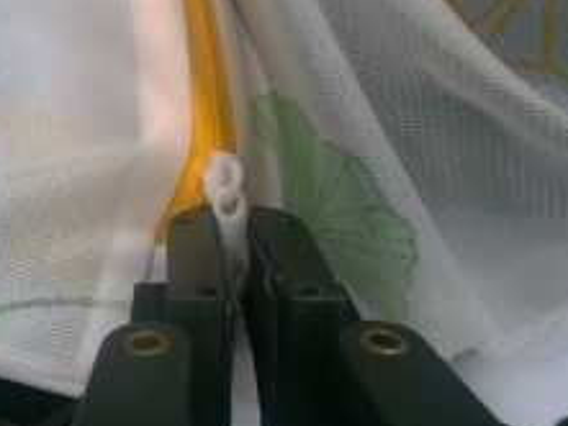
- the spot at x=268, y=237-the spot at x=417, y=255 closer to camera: The spot at x=268, y=237
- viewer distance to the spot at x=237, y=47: 5 inches
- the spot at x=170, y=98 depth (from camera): 5 inches
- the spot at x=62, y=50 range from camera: 5 inches
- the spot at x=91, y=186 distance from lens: 5 inches
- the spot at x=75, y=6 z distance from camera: 5 inches
